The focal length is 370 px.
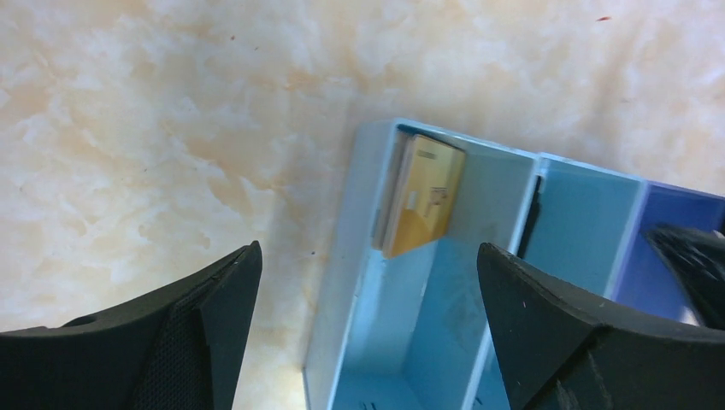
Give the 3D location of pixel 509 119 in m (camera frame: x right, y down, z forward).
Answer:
(0.094, -0.058, 0.247)

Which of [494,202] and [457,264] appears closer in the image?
[494,202]

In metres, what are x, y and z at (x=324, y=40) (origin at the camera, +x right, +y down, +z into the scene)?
(-0.024, -0.090, 0.202)

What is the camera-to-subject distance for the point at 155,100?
184 mm

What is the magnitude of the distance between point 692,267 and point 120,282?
12.00 inches

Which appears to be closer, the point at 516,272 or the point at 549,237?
the point at 516,272

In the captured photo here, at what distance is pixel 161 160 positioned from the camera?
0.19m

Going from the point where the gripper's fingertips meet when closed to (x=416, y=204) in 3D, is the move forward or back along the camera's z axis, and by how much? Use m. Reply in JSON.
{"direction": "forward", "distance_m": 0.031}

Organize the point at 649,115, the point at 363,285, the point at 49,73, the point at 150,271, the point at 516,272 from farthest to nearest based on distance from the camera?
the point at 649,115 > the point at 363,285 > the point at 150,271 > the point at 49,73 > the point at 516,272

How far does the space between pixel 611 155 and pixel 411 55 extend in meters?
0.18

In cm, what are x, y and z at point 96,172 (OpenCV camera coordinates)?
(-13.6, -1.6, 18.3)

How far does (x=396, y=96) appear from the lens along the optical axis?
0.22 m

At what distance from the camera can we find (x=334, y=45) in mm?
204

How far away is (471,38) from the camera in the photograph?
227mm

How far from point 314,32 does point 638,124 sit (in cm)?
25.3

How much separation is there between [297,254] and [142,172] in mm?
94

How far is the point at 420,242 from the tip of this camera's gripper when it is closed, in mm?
53

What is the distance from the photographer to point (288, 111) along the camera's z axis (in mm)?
204

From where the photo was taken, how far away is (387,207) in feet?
0.56

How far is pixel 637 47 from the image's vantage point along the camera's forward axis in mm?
266

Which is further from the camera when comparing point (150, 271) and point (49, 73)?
point (150, 271)

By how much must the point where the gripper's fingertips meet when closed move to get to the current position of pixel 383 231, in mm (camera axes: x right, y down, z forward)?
(7, -7, 22)

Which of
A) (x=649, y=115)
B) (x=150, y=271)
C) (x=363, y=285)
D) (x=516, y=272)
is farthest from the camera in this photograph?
(x=649, y=115)

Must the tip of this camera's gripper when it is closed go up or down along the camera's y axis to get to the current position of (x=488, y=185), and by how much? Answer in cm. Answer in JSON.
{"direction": "up", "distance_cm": 2.9}

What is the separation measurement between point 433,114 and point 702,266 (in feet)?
0.54

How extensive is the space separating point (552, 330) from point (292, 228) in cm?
15.9

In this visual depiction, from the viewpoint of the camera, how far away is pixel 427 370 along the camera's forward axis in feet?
0.76
